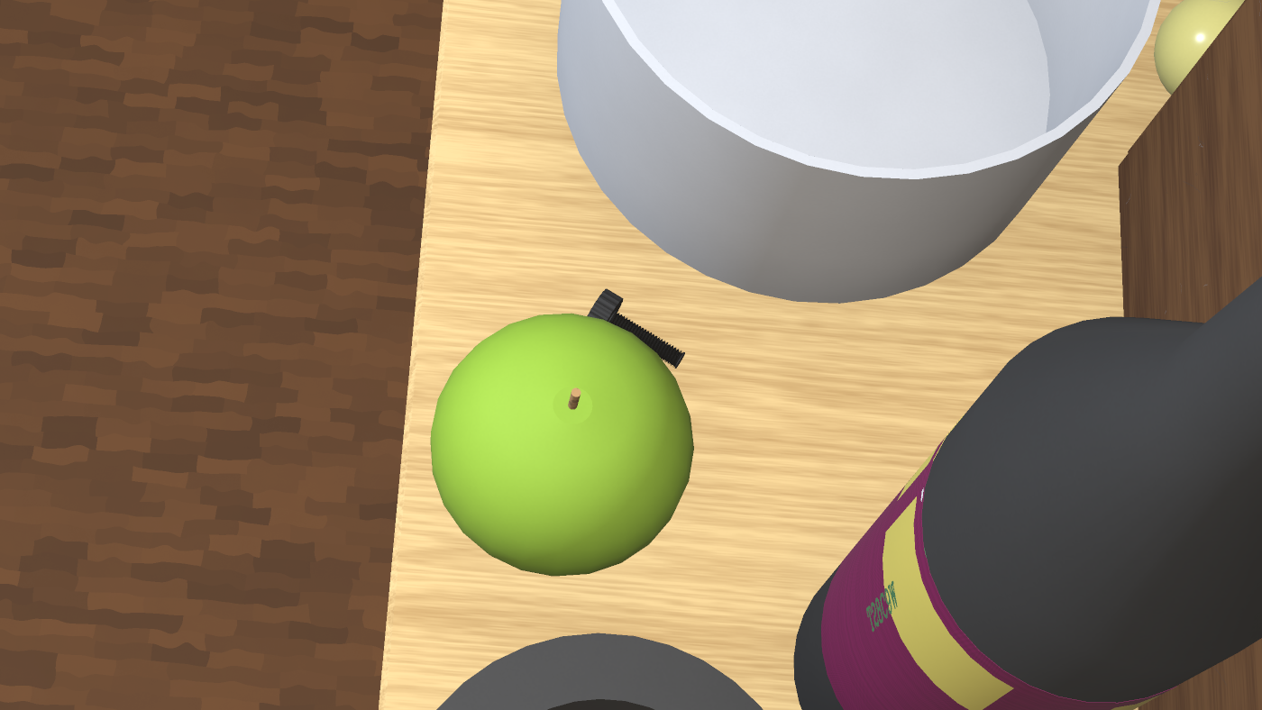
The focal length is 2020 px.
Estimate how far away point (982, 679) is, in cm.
45.0
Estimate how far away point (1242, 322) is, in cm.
33.6
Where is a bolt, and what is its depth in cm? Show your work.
Position in the image: (609, 313)
Endpoints: (596, 301), (684, 354)
Span in the image = √((684 - 596)² + (354 - 301)²) = 103 px
Physical span ≈ 3.1 cm
Depth = focal length × physical span / span in the image = 2020 × 3.1 / 103 = 60.8 cm
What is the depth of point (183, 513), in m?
1.26
